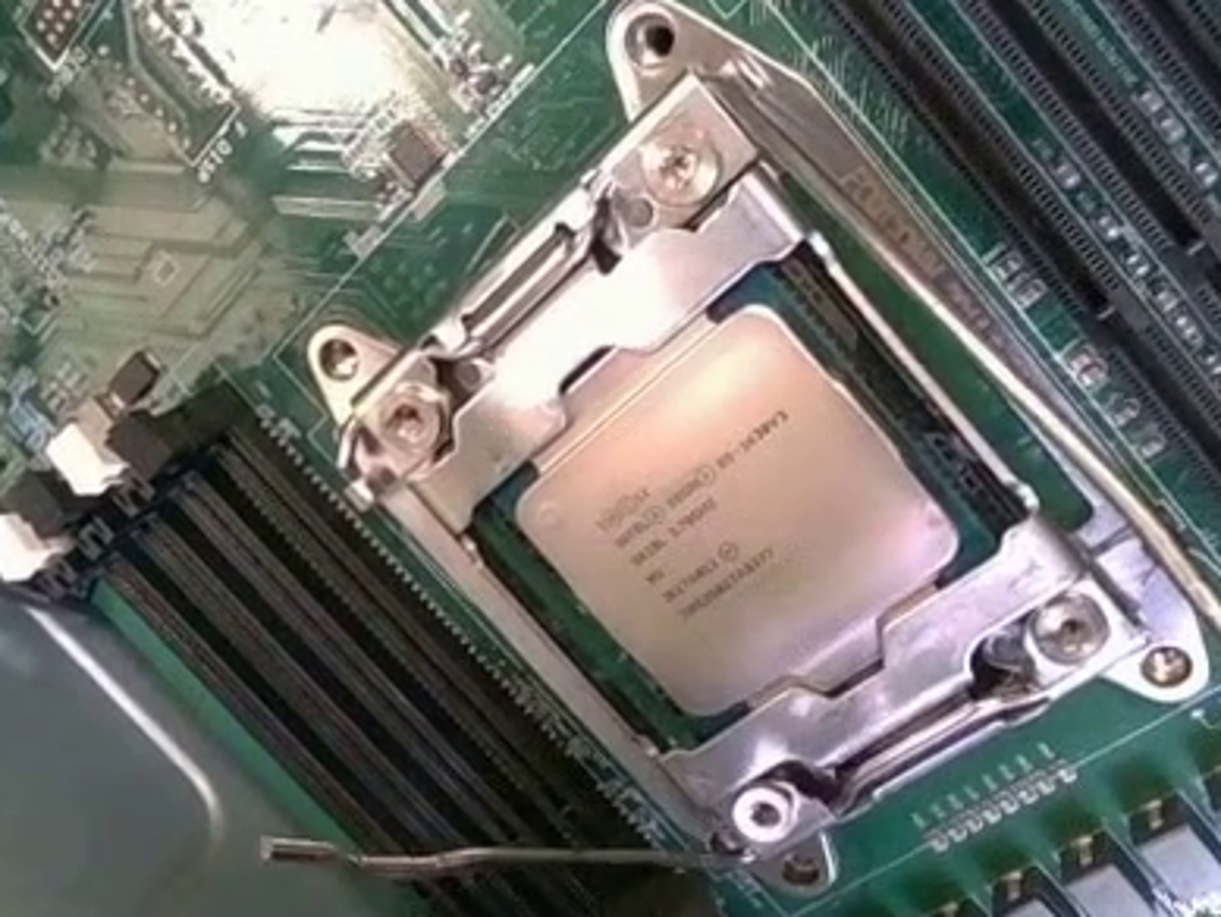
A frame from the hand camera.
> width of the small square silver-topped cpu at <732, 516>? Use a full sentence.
The span of the small square silver-topped cpu at <732, 516> from edge to edge is 4.3 cm.
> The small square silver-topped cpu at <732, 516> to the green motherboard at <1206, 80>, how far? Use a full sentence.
The small square silver-topped cpu at <732, 516> and the green motherboard at <1206, 80> are 6.7 cm apart.
